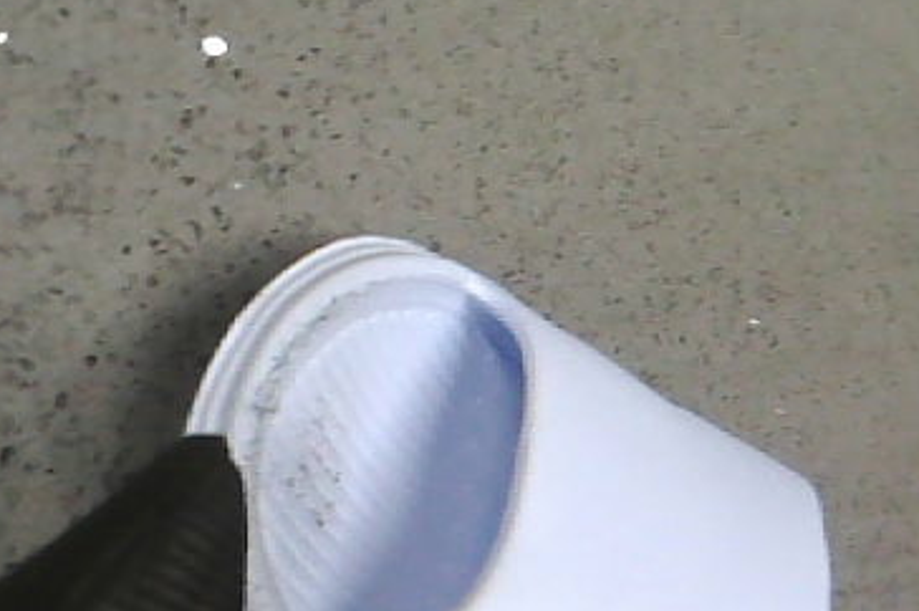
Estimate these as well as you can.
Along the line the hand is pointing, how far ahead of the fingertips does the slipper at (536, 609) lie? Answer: The along-axis distance from the fingertips to the slipper at (536, 609) works out to 64 mm.
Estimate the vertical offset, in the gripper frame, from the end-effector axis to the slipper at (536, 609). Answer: Seen from the wrist camera, the slipper at (536, 609) sits off the gripper axis vertically, at 61 mm down.
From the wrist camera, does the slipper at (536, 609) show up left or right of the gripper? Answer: The lateral correction needed for the slipper at (536, 609) is to the left.
